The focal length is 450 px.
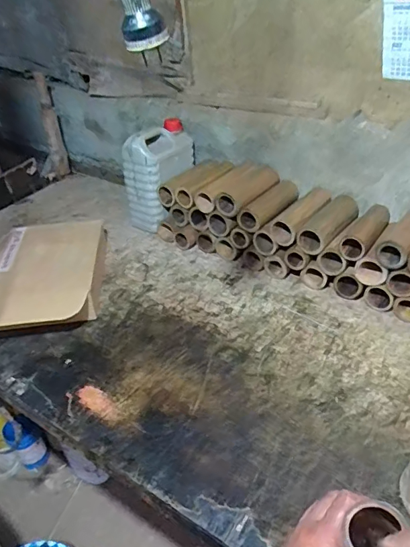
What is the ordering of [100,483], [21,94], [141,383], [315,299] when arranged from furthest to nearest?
[21,94]
[100,483]
[315,299]
[141,383]

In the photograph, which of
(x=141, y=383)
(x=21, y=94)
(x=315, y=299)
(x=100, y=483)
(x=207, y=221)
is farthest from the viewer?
(x=21, y=94)

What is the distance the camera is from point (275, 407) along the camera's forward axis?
0.686 m

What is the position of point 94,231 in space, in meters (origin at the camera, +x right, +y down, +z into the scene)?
(-0.242, -0.093, 0.993)

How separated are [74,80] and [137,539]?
1.251 metres

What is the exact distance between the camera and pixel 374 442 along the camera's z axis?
62.9 centimetres

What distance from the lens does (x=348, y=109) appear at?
95.9 cm

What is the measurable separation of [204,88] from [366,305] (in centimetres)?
66.1

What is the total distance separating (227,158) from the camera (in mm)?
1113

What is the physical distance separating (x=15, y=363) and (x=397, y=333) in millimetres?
693

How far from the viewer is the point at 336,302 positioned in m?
0.886

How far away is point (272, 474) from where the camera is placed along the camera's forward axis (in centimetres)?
60.1

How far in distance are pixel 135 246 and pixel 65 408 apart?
0.463m

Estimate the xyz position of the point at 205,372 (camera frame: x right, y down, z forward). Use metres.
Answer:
(0.000, 0.167, 0.753)

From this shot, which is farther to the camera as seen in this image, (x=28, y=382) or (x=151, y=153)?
(x=151, y=153)

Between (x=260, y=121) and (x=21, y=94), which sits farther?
(x=21, y=94)

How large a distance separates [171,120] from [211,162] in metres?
0.141

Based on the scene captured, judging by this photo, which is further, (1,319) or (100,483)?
(100,483)

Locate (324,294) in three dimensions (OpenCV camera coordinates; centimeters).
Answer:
(24.1, 4.2, 90.4)

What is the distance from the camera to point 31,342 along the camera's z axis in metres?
0.856

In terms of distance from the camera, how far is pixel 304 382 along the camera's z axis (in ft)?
2.386

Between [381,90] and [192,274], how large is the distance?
0.528 meters

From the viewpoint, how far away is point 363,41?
0.836 m
